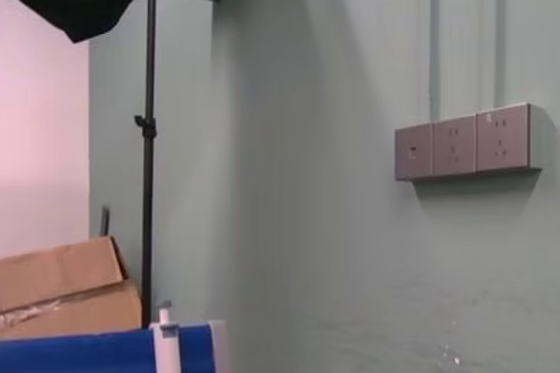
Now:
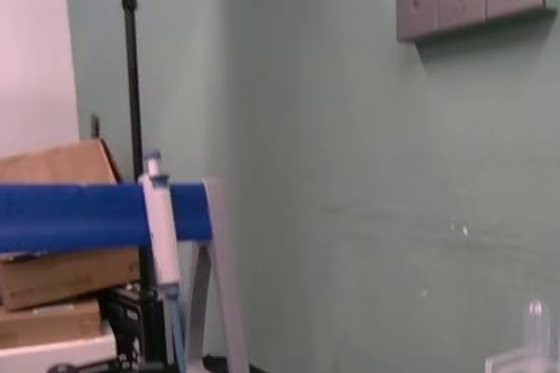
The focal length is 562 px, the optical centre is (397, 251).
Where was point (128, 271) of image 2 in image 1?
hidden
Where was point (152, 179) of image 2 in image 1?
[163, 328]
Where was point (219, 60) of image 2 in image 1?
[229, 172]
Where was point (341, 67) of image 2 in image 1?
[343, 194]
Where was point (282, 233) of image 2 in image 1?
[281, 342]
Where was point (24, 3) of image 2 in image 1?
[49, 103]
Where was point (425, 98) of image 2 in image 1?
[421, 232]
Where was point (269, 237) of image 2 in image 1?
[268, 345]
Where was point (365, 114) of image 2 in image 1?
[365, 239]
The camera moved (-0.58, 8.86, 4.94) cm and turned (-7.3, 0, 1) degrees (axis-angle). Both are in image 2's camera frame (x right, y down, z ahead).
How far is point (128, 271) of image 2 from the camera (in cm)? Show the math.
Same point in image 1: hidden, so can't triangulate
Estimated depth ≈ 177.0 cm
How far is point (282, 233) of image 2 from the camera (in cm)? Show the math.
Same point in image 1: (281, 342)
Lens distortion: small
With the camera's turn undone = (281, 342) rotated by (7.3, 0, -1) degrees = (283, 272)
Parallax in y = 272 - 233 = 39 px
Pixels from centre = 272 - 251 = 21 px
Depth = (focal length · move down - pixels from centre · move ahead) / parallax = (562 · 8.86 - 21 · 4.94) / 39 = (4979.32 - 103.74) / 39 = 4875.58 / 39 = 125.0 cm
